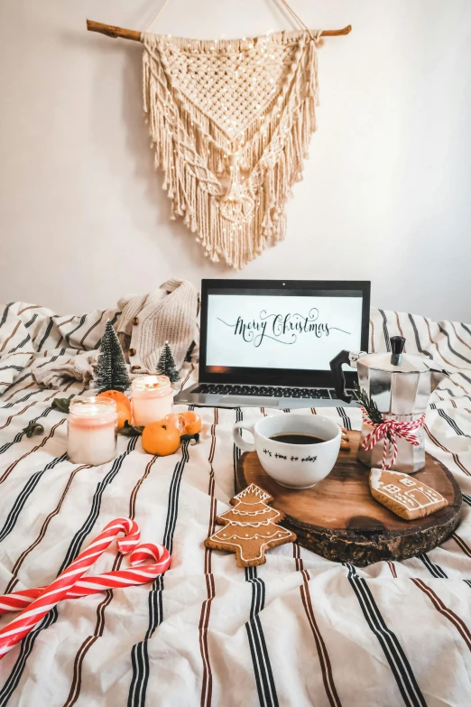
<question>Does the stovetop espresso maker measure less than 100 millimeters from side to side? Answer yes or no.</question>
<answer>No</answer>
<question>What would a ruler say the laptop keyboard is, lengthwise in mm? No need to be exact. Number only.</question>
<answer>334</answer>
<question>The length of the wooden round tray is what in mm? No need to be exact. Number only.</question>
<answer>256</answer>
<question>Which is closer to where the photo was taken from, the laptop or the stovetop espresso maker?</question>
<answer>stovetop espresso maker</answer>
